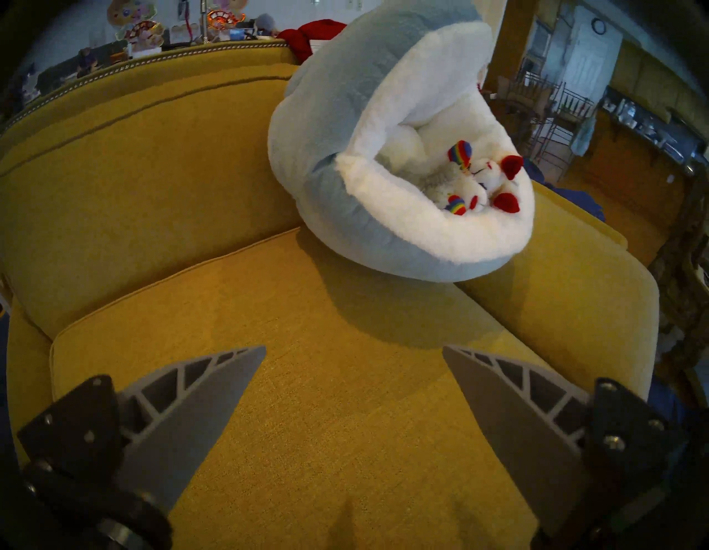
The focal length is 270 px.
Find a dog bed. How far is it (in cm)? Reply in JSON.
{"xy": [326, 153], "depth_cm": 21.8}
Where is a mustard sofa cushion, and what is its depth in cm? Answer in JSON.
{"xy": [326, 441], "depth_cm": 24.2}
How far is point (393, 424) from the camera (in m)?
0.261
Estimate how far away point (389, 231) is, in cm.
24.8
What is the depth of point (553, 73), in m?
3.159
